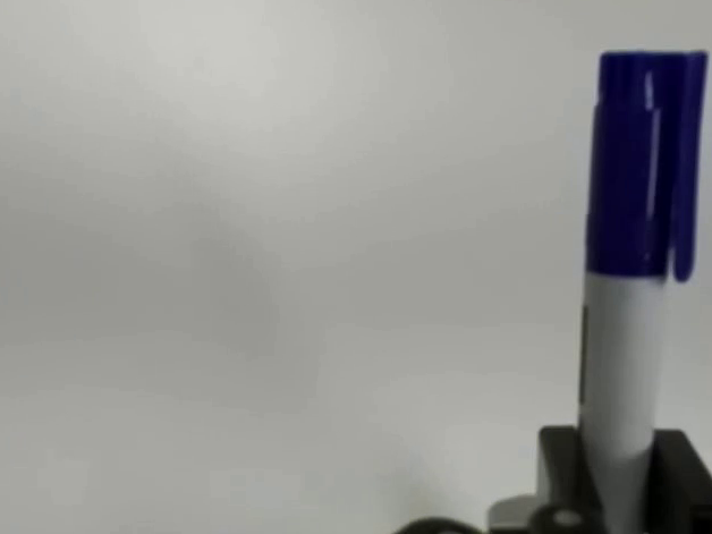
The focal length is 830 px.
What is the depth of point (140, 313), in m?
0.289
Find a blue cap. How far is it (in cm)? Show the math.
Pixel: (652, 82)
Endpoints: (638, 275), (652, 52)
Span in pixels = √((652 − 638)² + (275 − 52)²) = 223 px
Physical span ≈ 3.6 cm
Distance from the camera = focal length × physical span / span in pixels = 830 × 3.6 / 223 = 13.4 cm
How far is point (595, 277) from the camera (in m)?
0.148
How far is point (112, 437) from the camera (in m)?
0.276
